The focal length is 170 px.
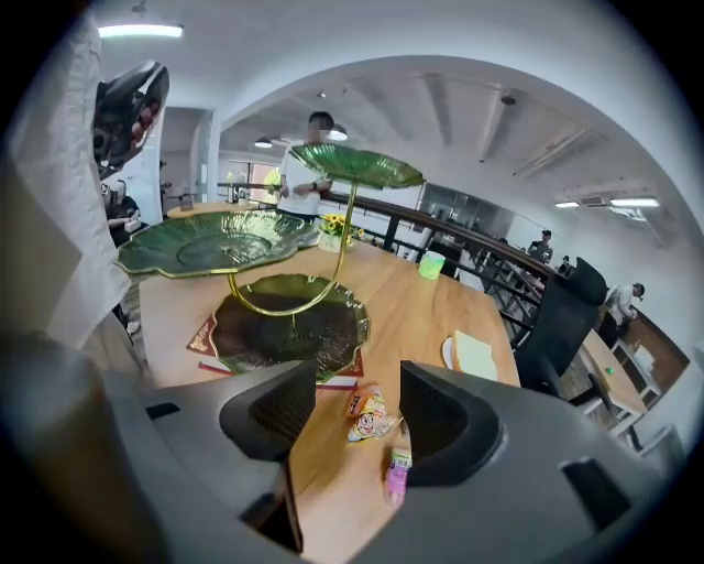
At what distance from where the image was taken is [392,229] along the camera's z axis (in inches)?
45.61

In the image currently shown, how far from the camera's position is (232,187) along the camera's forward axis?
1527 millimetres

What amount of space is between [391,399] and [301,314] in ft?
0.684

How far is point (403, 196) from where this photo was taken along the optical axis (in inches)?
238.10

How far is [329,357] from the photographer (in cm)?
21.1

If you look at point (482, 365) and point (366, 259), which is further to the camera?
point (366, 259)

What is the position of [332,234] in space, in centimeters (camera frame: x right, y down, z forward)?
(-9.0, -20.6, 70.4)

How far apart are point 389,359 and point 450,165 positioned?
22.927ft

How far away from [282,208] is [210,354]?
1397mm

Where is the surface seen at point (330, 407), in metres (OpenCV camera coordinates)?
(-0.034, 0.188, 0.213)

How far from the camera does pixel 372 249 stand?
894 millimetres

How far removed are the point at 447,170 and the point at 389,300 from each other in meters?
6.774

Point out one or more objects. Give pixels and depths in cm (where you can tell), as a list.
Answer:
- red mat (204,336): 20.5 cm
- pink packet (396,475)

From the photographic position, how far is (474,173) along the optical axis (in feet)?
14.508

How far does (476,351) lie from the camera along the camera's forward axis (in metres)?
0.315

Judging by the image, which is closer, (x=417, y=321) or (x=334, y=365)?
(x=334, y=365)

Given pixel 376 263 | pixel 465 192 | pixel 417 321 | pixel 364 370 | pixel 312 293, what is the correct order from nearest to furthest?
pixel 364 370 → pixel 312 293 → pixel 417 321 → pixel 376 263 → pixel 465 192

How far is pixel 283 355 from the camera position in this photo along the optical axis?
0.209m
